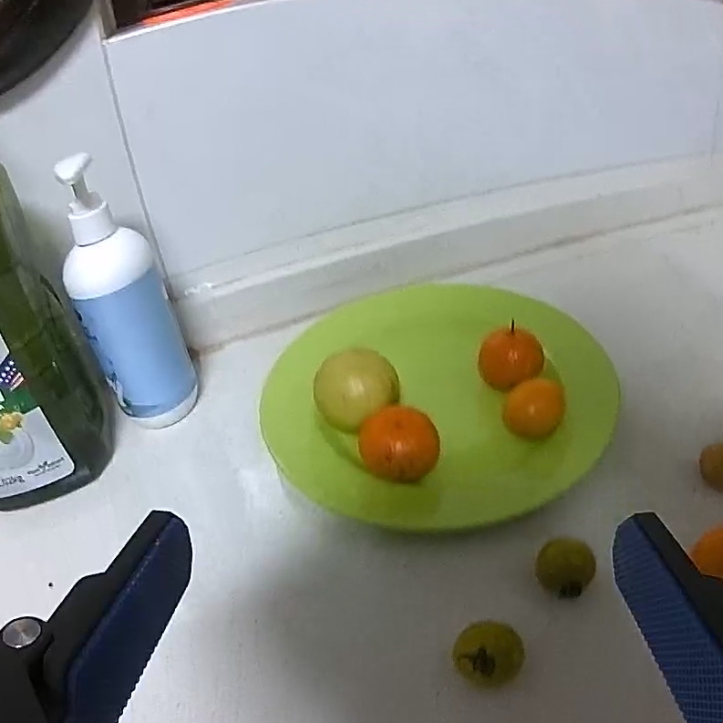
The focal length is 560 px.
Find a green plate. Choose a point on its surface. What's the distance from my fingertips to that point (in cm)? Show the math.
Where the fingertips would meet: at (400, 509), depth ≈ 13.1 cm
Green plate: at (491, 474), depth ≈ 29.6 cm
Forward = object depth - fingertip depth = 29.6 - 13.1 = 16.5 cm
Right of the fingertips ≈ 4.9 cm
Down from the fingertips ≈ 2.5 cm
Distance = sqrt(forward^2 + right^2 + down^2) = sqrt(16.5^2 + 4.9^2 + 2.5^2) = 17.4 cm
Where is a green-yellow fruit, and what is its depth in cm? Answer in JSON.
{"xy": [487, 651], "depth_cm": 20.2}
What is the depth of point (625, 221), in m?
0.529
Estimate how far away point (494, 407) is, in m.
0.342
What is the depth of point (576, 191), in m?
0.493
